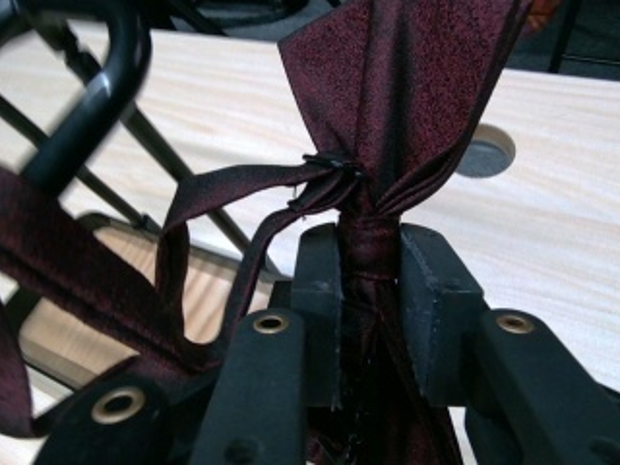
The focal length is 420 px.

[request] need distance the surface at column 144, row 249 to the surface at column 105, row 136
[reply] The distance separating the surface at column 144, row 249 and the surface at column 105, row 136 is roughly 0.227m.
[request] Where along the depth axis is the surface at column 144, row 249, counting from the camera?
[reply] Seen from the camera, the surface at column 144, row 249 lies at a depth of 0.293m.
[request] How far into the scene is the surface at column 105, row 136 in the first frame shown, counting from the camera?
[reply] Measured from the camera, the surface at column 105, row 136 in the first frame shown is 0.080m away.
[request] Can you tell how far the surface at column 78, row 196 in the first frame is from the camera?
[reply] Seen from the camera, the surface at column 78, row 196 in the first frame lies at a depth of 0.350m.
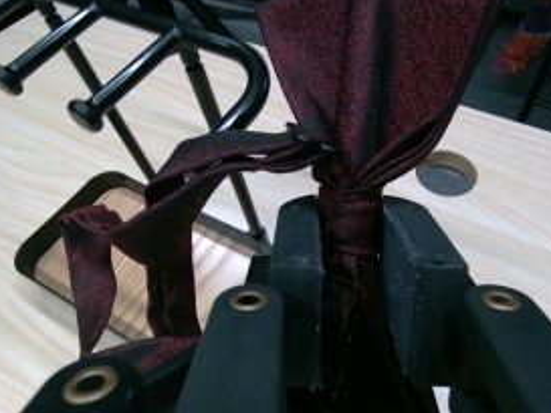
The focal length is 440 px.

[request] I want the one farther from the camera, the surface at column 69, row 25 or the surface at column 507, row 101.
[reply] Comparing the surface at column 69, row 25 with the surface at column 507, row 101, the object at greater depth is the surface at column 507, row 101.
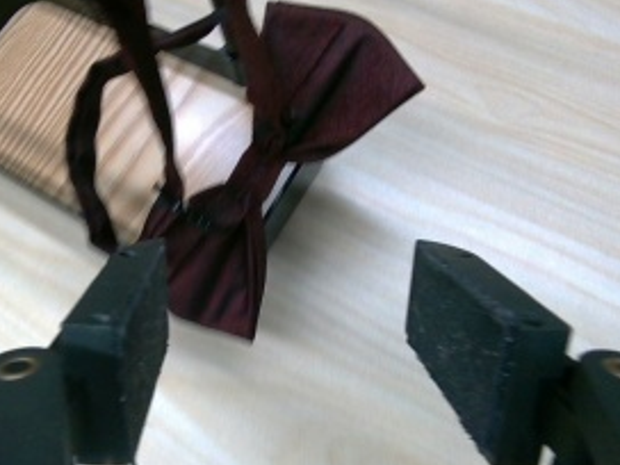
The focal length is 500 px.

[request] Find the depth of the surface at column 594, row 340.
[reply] In this image, the depth of the surface at column 594, row 340 is roughly 0.205m.
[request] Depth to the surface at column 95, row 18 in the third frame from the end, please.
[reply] Along the camera's viewing axis, the surface at column 95, row 18 in the third frame from the end is 0.094m out.
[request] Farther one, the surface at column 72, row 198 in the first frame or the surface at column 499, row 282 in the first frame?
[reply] Of the surface at column 72, row 198 in the first frame and the surface at column 499, row 282 in the first frame, the one sitting further away is the surface at column 72, row 198 in the first frame.
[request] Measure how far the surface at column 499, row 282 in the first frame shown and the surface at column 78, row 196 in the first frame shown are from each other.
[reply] Measured point to point, the surface at column 499, row 282 in the first frame shown and the surface at column 78, row 196 in the first frame shown are 0.323m apart.
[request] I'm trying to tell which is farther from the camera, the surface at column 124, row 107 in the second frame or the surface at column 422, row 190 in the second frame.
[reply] Of the surface at column 124, row 107 in the second frame and the surface at column 422, row 190 in the second frame, the camera is farther from the surface at column 124, row 107 in the second frame.
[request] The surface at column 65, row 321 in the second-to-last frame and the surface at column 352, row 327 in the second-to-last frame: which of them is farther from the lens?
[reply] From the camera's viewpoint, the farther of the surface at column 65, row 321 in the second-to-last frame and the surface at column 352, row 327 in the second-to-last frame is the surface at column 65, row 321 in the second-to-last frame.
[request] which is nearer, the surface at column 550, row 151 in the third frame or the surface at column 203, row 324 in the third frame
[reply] Weighing the surface at column 550, row 151 in the third frame against the surface at column 203, row 324 in the third frame for camera distance, the nearer is the surface at column 203, row 324 in the third frame.
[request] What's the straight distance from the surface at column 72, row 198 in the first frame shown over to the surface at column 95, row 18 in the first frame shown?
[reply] A string stretched from the surface at column 72, row 198 in the first frame shown to the surface at column 95, row 18 in the first frame shown would measure 0.296m.
